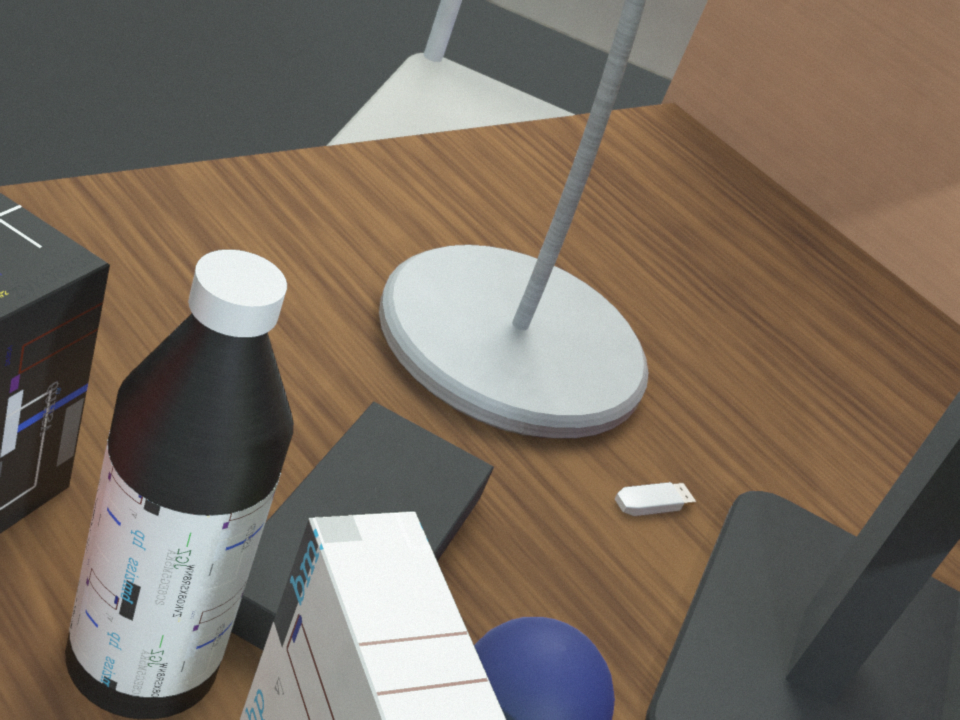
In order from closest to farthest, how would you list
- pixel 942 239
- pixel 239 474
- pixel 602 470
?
pixel 239 474
pixel 602 470
pixel 942 239

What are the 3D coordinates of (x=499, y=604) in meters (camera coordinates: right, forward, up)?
(0.009, 0.635, -0.118)

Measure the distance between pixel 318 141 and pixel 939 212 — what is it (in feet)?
5.641

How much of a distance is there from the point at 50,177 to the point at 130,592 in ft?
6.066

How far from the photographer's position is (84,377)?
562mm

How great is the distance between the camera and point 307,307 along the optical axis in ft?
2.522

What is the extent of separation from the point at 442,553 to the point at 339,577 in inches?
10.27

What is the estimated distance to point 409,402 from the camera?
2.399 ft

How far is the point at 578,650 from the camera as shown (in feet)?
1.763

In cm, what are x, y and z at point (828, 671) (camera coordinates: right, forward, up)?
(16.7, 63.1, -14.9)

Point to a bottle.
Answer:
[183, 497]

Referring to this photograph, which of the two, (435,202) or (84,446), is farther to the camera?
(435,202)

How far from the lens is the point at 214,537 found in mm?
466

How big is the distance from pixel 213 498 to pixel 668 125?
0.762m

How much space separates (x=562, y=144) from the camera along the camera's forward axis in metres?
1.036

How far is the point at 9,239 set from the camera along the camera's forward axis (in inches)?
20.53

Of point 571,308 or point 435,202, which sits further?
point 435,202

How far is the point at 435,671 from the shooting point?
0.372m
